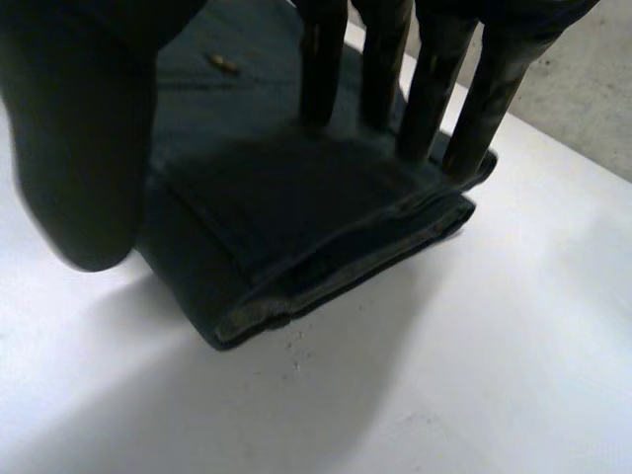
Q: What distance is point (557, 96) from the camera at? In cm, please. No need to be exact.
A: 53 cm.
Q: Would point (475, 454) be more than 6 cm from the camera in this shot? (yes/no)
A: Yes.
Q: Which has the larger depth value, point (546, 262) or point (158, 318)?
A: Point (546, 262).
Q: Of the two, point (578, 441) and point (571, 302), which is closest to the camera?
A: Point (578, 441).
